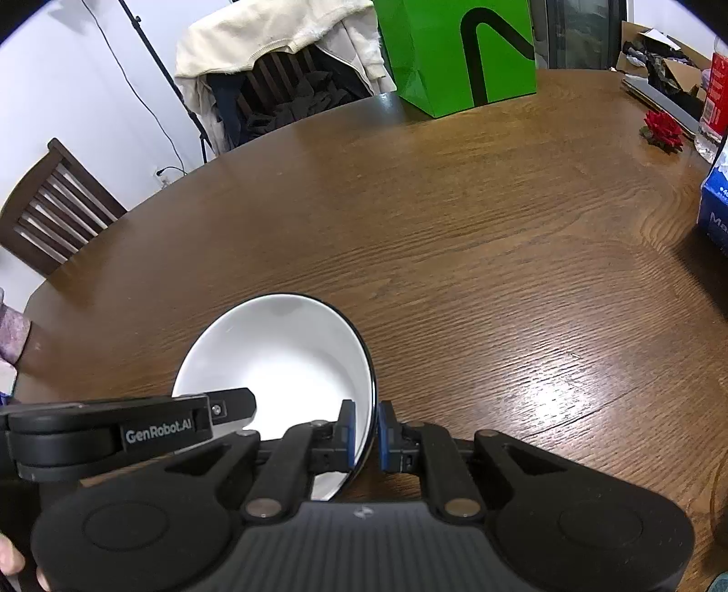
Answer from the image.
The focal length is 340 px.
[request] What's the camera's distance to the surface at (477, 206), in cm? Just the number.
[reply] 26.3
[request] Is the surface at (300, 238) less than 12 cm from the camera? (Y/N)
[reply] N.
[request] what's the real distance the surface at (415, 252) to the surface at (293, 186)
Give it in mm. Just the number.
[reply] 178
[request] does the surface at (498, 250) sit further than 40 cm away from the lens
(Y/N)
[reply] N.
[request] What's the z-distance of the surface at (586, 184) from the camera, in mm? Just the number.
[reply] 247
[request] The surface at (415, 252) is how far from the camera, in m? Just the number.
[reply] 0.255
